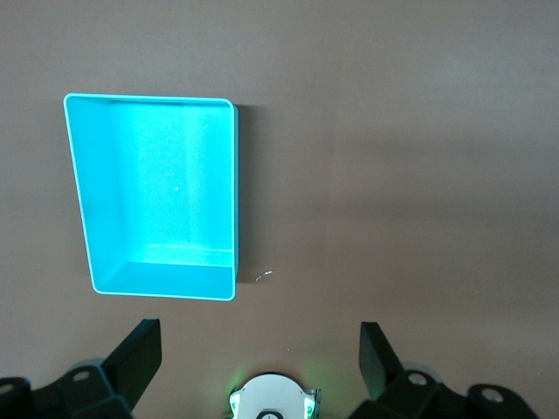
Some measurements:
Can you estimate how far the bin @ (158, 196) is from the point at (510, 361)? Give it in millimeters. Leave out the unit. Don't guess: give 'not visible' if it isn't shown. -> 799
